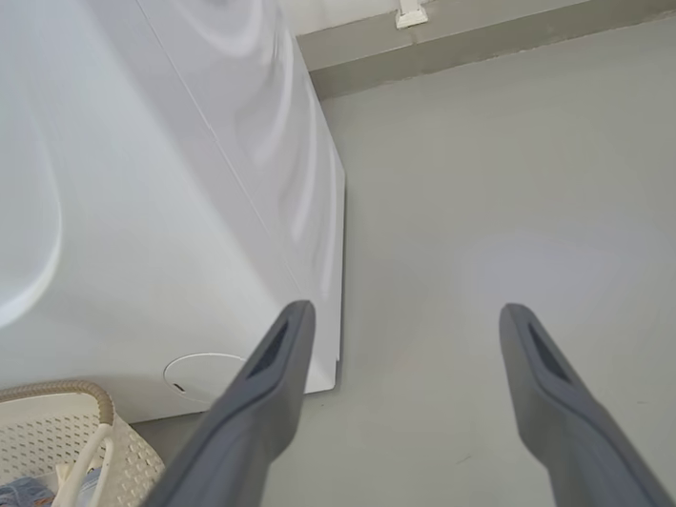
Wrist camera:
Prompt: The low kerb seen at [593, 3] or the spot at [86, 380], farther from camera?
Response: low kerb seen at [593, 3]

